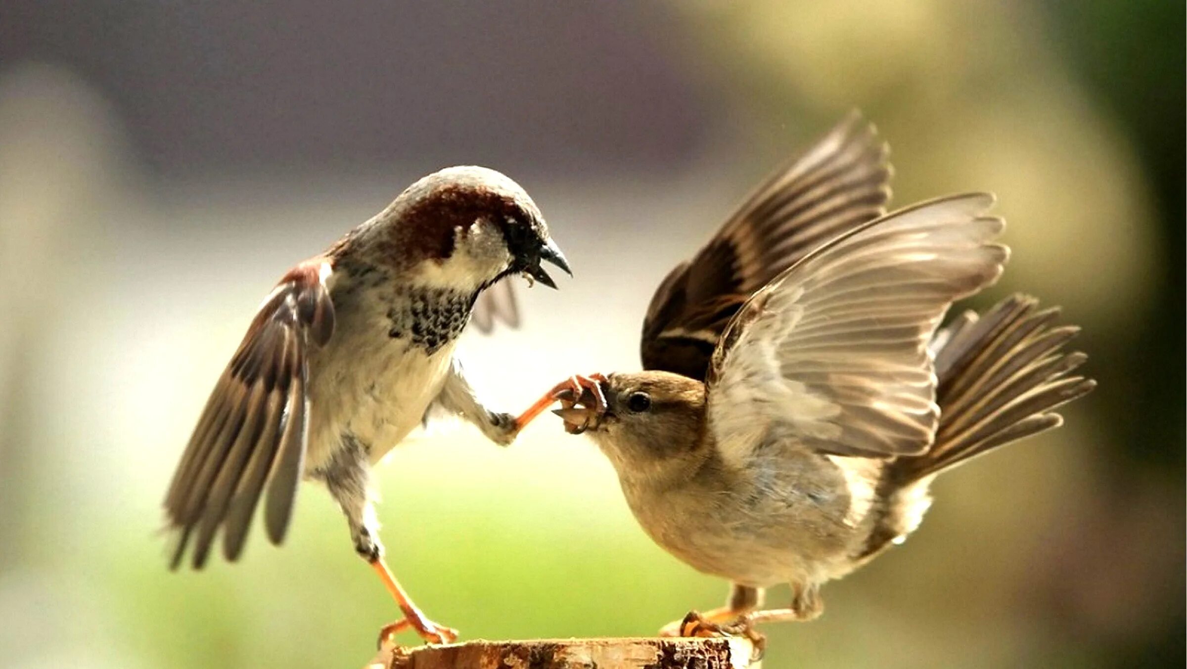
Operator: Checking: how far is the sparrow located at (819, 381) from my camera right now?
a. 16 in b. 34 in c. 4 in d. 8 in
Robot: a
Operator: Tell me the distance from the camera to pixel (431, 573).
a. 22 in b. 42 in c. 11 in
Robot: a
Operator: What's the distance from my viewpoint to pixel (324, 6)?
a. 76 in b. 144 in c. 21 in d. 40 in
Robot: c
Operator: From the camera's point of view, which is nearer: pixel (420, 467) or pixel (908, 388)?
a. pixel (420, 467) b. pixel (908, 388)
Robot: b
